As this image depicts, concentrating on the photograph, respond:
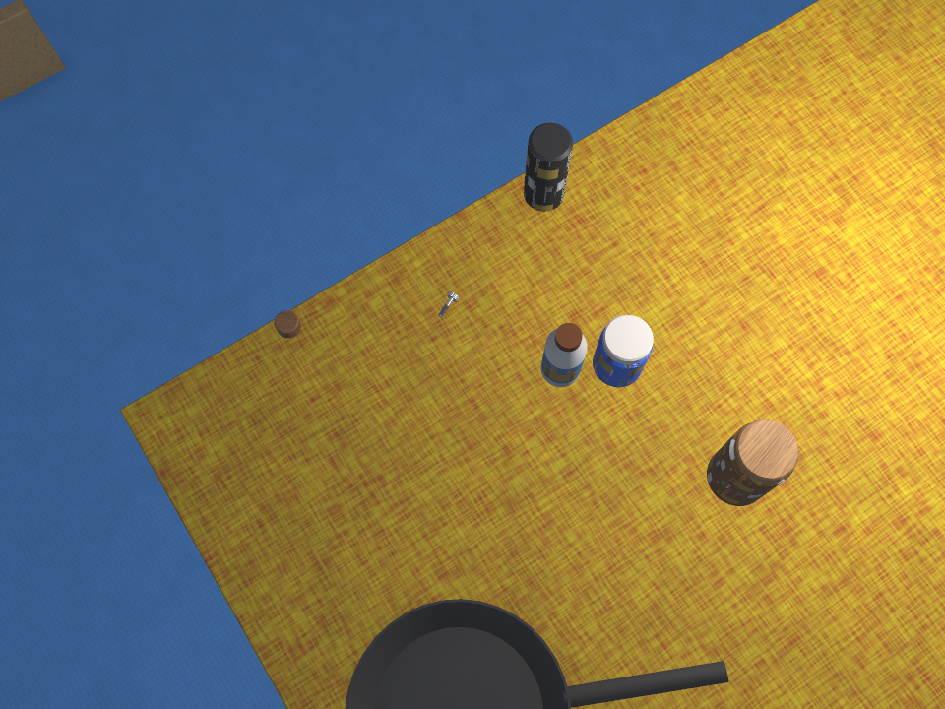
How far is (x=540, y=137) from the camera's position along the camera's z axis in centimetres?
118.7

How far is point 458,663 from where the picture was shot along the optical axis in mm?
1117

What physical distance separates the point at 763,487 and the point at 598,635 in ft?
0.81

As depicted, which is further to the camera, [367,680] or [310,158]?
[310,158]

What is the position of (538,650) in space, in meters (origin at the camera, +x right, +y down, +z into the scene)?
(0.072, 0.321, 1.094)

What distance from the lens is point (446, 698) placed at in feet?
3.63

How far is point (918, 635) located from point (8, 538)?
169.8 cm

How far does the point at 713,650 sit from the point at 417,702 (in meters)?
0.33

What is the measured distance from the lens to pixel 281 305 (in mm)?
2195

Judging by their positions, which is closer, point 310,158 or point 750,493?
point 750,493

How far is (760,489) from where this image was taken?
1.08m

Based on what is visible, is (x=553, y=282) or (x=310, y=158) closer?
(x=553, y=282)

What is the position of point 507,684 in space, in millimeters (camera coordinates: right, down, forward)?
(39, 364, 1110)

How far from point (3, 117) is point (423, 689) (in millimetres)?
1867

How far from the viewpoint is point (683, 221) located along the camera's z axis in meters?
1.30

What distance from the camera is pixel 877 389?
1224mm

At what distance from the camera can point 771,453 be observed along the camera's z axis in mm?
1056

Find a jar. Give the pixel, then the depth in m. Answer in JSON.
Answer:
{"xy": [622, 351], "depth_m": 1.137}
